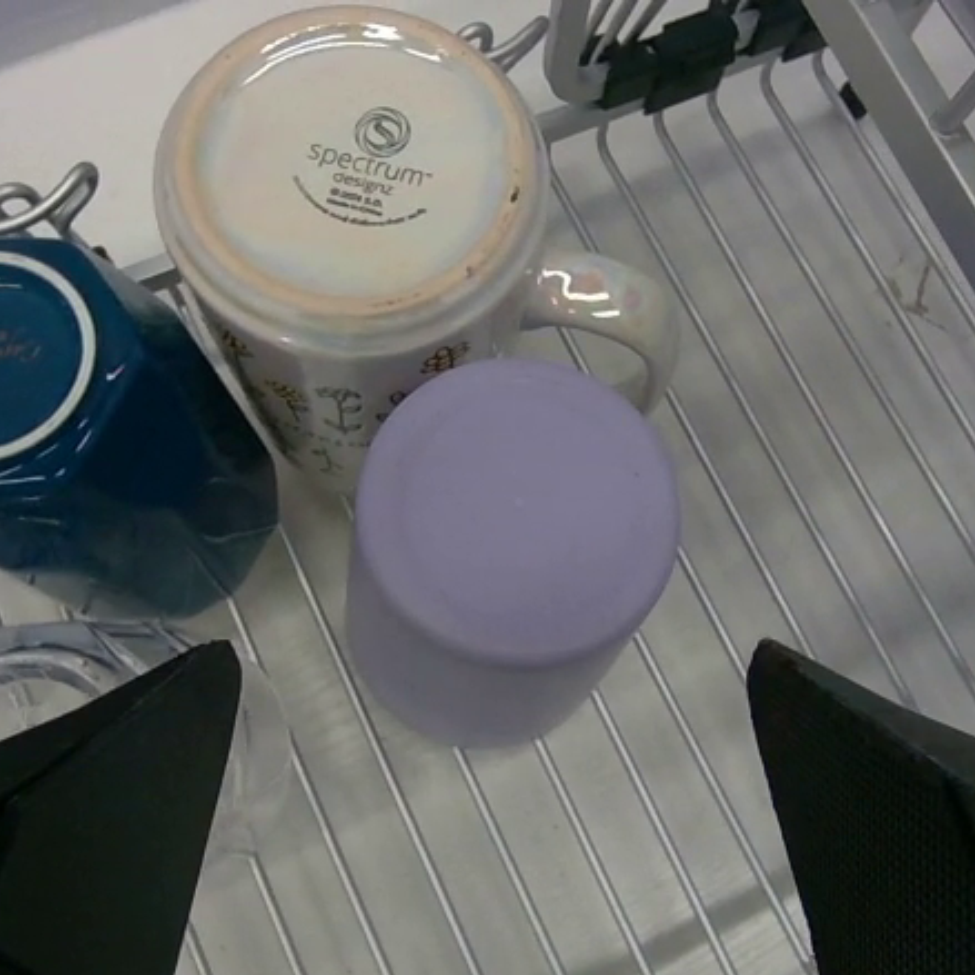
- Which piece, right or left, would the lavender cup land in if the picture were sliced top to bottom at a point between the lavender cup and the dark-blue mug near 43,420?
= right
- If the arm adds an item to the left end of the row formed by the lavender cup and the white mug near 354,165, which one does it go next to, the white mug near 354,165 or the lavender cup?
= the white mug
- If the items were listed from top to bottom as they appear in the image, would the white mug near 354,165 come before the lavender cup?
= yes
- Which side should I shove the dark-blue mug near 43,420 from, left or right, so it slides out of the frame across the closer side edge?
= right
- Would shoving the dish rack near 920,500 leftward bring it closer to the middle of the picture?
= yes
